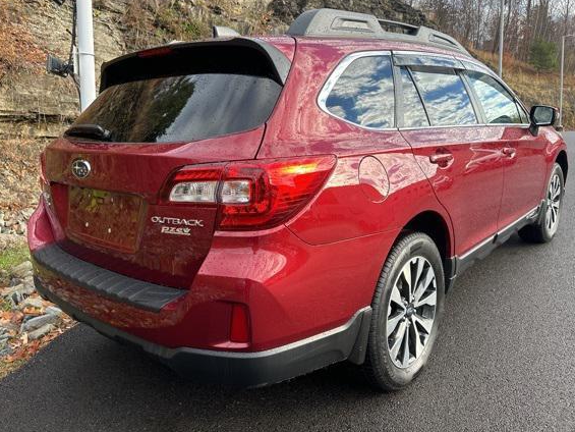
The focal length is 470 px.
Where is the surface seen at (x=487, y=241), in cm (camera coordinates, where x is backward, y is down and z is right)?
(-355, 19, 149)

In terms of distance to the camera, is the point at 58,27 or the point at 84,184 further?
the point at 58,27

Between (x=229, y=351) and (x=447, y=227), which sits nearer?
(x=229, y=351)

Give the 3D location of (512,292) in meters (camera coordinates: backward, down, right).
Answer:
(-3.86, 0.62, 1.81)

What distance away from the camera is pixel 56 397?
8.76 ft

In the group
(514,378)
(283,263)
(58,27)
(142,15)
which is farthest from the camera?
(142,15)

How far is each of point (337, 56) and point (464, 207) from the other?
1.35m

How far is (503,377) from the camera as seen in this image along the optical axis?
2712 millimetres

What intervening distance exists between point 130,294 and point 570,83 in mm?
58735

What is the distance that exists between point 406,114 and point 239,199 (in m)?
1.33

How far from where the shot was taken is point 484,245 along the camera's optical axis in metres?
3.50

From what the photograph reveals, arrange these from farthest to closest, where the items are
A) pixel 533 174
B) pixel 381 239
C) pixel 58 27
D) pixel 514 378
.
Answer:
pixel 58 27, pixel 533 174, pixel 514 378, pixel 381 239

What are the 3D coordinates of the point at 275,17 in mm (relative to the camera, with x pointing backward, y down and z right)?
(-20477, -8701, -540)

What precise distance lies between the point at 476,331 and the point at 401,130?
1.56m

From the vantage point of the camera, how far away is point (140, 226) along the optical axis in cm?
207

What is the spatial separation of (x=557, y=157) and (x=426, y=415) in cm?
381

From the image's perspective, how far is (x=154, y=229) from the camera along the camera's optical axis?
79.0 inches

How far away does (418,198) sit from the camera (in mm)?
2514

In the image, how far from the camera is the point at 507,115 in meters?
4.00

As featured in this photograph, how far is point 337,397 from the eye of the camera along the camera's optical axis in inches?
100

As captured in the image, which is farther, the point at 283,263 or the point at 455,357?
the point at 455,357

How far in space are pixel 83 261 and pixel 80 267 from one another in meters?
0.06

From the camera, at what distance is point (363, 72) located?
2509 millimetres
